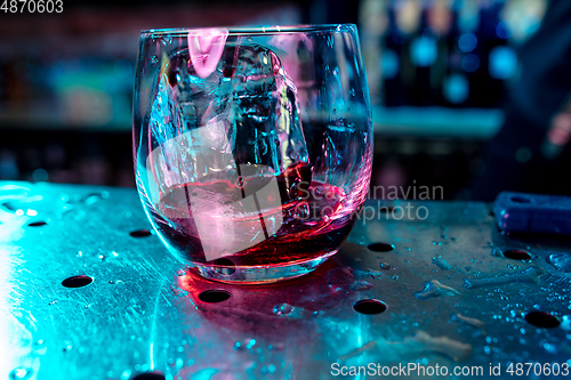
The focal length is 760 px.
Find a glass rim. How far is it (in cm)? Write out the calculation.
Location: (257, 29)
Opposite edges: (141, 33), (355, 26)
Apparent size = √((355 - 141)² + (33 - 26)²) = 214 px
Real size ≈ 7.2 cm
Distance = focal length · real size / apparent size = 760 · 7.2 / 214 = 25.6 cm
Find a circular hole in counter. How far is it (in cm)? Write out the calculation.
Location: (369, 306)
Opposite edges: (353, 306), (386, 307)
Apparent size = √((386 - 353)² + (307 - 306)²) = 33 px
Real size ≈ 1.2 cm
Distance = focal length · real size / apparent size = 760 · 1.2 / 33 = 27.6 cm
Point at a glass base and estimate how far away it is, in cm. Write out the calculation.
Location: (259, 272)
Opposite edges: (191, 269), (336, 252)
Apparent size = √((336 - 191)² + (269 - 252)²) = 146 px
Real size ≈ 5.3 cm
Distance = focal length · real size / apparent size = 760 · 5.3 / 146 = 27.6 cm
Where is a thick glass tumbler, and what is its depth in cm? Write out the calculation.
Location: (251, 146)
Opposite edges: (249, 27), (256, 281)
Apparent size = √((256 - 249)² + (281 - 27)²) = 254 px
Real size ≈ 9.1 cm
Distance = focal length · real size / apparent size = 760 · 9.1 / 254 = 27.2 cm
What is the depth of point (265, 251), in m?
0.265
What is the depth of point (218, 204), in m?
0.269
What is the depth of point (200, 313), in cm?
26.0
